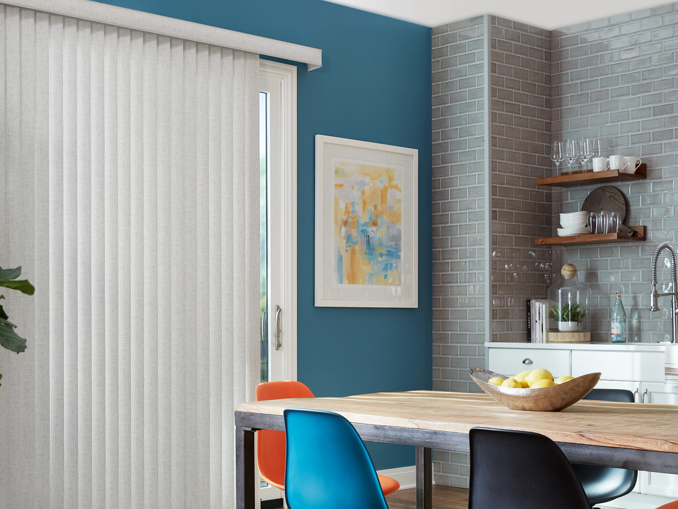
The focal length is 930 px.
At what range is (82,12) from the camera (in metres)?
4.41

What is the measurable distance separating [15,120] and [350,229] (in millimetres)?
2059

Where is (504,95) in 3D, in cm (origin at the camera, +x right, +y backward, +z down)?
(102, -576, -98)

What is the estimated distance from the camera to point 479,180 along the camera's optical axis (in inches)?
224

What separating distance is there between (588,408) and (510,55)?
351cm

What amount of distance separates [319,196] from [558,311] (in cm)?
162

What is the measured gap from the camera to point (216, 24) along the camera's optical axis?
5015mm

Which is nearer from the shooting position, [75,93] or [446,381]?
[75,93]

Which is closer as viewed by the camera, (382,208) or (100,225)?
(100,225)

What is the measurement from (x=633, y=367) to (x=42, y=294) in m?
3.04

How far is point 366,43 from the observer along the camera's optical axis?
18.8ft

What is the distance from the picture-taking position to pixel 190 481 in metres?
4.73

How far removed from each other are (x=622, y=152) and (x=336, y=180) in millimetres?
1774

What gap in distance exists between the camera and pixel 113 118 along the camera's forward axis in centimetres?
455

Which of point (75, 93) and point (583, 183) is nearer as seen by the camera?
point (75, 93)

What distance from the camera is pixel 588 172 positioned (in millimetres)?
5609

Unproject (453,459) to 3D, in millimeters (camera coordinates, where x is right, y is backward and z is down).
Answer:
(700, -5689, 1255)

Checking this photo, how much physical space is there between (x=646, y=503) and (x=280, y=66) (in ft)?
10.1

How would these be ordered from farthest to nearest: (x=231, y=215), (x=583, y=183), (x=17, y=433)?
1. (x=583, y=183)
2. (x=231, y=215)
3. (x=17, y=433)

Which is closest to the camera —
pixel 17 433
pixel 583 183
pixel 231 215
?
pixel 17 433

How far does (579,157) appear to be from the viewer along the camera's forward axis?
224 inches

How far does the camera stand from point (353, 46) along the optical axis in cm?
565

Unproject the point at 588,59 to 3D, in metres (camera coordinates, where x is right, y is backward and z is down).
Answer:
(1.57, -5.89, -1.23)
